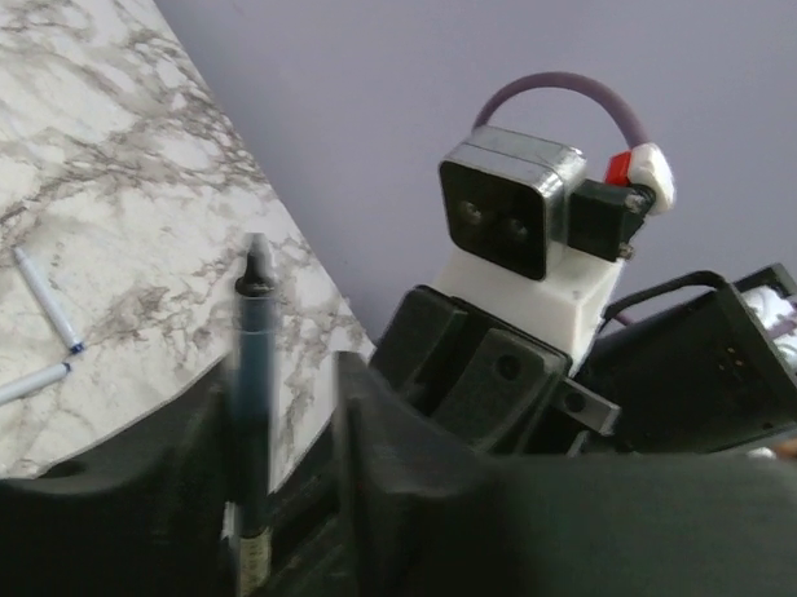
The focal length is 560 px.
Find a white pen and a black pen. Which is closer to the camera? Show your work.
White pen: pixel (42, 290), depth ≈ 37.7 cm
Black pen: pixel (251, 393), depth ≈ 11.1 cm
Comparison: 11.1 < 37.7
Answer: black pen
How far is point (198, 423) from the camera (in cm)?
9.3
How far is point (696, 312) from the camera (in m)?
0.211
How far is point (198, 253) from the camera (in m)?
0.547
